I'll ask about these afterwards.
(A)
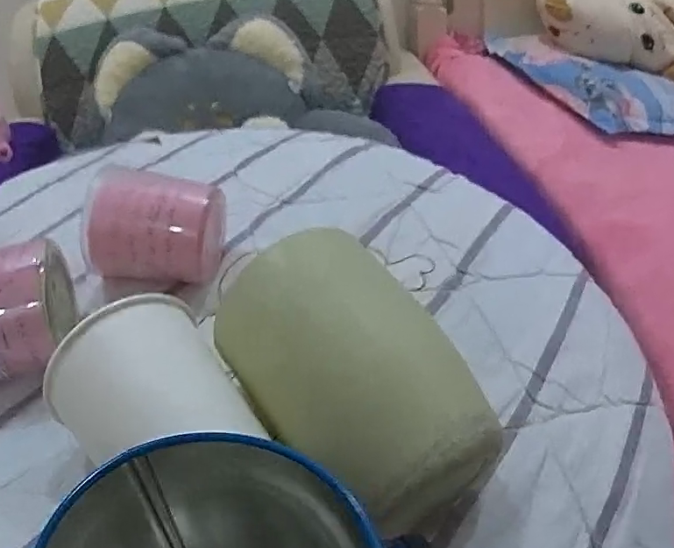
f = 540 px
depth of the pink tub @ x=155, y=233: 10.7 in.
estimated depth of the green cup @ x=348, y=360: 7.0 in.
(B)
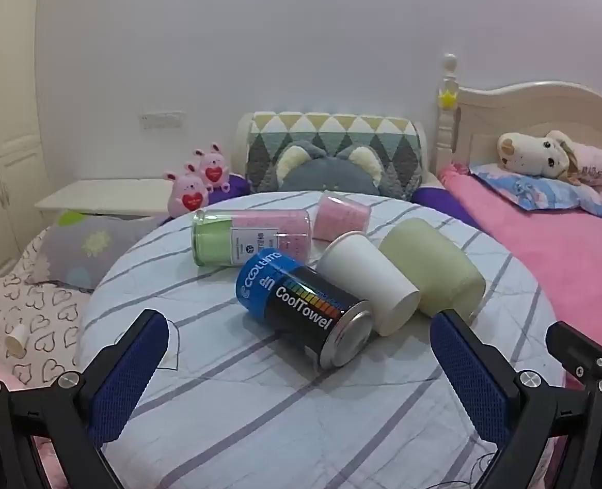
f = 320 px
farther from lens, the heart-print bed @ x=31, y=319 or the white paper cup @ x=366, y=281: The heart-print bed.
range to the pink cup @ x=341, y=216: 16.0 in.
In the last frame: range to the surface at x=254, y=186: 46.2 in.
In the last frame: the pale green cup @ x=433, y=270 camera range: 10.9 in.
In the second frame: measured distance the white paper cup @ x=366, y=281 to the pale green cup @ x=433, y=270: 2.6 in.
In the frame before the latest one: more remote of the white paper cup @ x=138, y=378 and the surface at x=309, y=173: The surface at x=309, y=173.
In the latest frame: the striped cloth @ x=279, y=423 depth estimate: 7.8 in.
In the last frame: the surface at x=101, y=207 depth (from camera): 46.2 in.
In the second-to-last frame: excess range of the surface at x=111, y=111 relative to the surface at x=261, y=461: 29.7 in.
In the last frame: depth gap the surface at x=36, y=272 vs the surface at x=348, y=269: 25.8 in.
